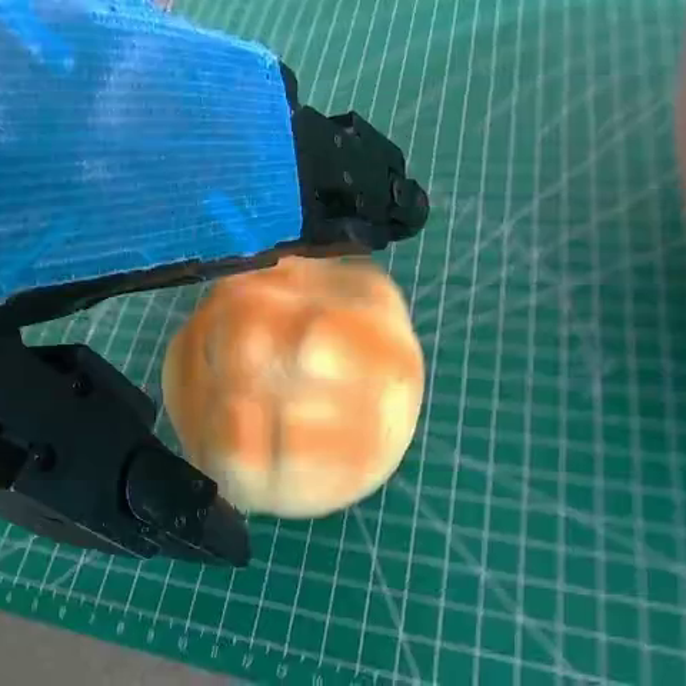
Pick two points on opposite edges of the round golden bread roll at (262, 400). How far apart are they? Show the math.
Real size ≈ 6.8 cm
Endpoints: (176, 431), (420, 346)
Size in the image = √((420 - 176)² + (431 - 346)²) = 258 px
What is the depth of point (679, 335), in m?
0.168
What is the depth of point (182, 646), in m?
0.153
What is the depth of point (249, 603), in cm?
15.5
